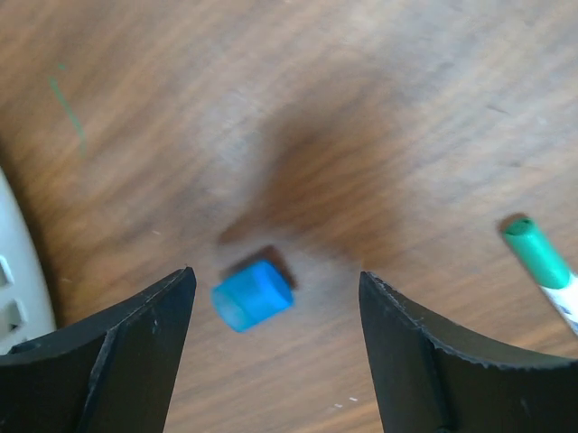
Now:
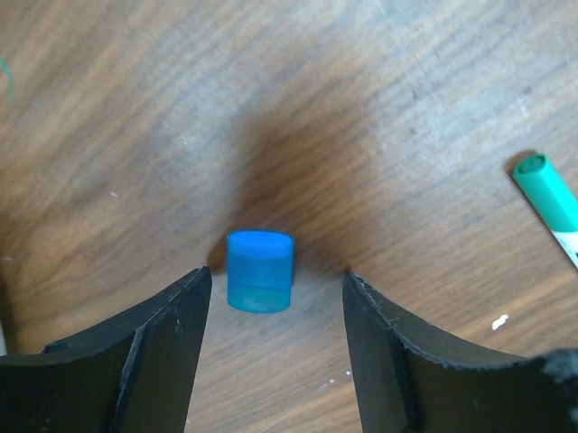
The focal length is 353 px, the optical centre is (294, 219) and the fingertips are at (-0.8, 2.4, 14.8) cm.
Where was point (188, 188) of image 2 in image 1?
[220, 232]
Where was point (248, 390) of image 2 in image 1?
[263, 407]
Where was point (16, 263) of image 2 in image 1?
[72, 284]
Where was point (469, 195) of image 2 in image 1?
[465, 250]
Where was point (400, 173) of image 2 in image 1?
[403, 229]
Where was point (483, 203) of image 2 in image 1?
[478, 257]
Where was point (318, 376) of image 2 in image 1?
[326, 400]
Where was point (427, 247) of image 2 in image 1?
[428, 293]
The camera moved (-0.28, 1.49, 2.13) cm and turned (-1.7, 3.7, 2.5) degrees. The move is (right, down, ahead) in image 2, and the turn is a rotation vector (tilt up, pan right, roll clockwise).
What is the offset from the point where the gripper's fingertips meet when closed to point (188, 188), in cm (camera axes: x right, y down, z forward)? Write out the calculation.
Same point in image 1: (220, 232)
Lens distortion: small
Without the rotation = (220, 232) rotated by (1.7, -3.7, -2.5) degrees = (196, 225)
Shift in y = 225 − 188 = 37 px
Pixels from centre = 225 − 219 = 6 px
Depth = (focal length × move down − pixels from centre × move ahead) / shift = (353 × 1.49 − 6 × 2.13) / 37 = (525.97 − 12.78) / 37 = 513.19 / 37 = 13.9 cm
Right of the camera = (x − centre x) × depth / focal length = (188 − 294) × 13.9 / 353 = -4.2 cm
Down from the camera = (y − centre y) × depth / focal length = (188 − 219) × 13.9 / 353 = -1.2 cm
Offset = (right, down, depth) − fingertips = (-4.2, -1.2, 13.9) − (-0.8, 2.4, 14.8) = (-3.4, -3.6, -0.9) cm
Between the fingers? no
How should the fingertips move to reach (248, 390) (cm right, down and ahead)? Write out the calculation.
Same point in image 1: (263, 407)
Lens distortion: small
Without the rotation = (263, 407) rotated by (1.7, -3.7, -2.5) degrees = (248, 397)
Shift in y = 397 − 390 = 7 px, too small to triangulate
Depth by eye ≈ 18.1 cm
Right of the camera = (x − centre x) × depth / focal length = (248 − 294) × 18.1 / 353 = -2.4 cm
Down from the camera = (y − centre y) × depth / focal length = (390 − 219) × 18.1 / 353 = 8.8 cm
Offset = (right, down, depth) − fingertips = (-2.4, 8.8, 18.1) − (-0.8, 2.4, 14.8) = (-1.6, 6.4, 3.3) cm
Between the fingers? no
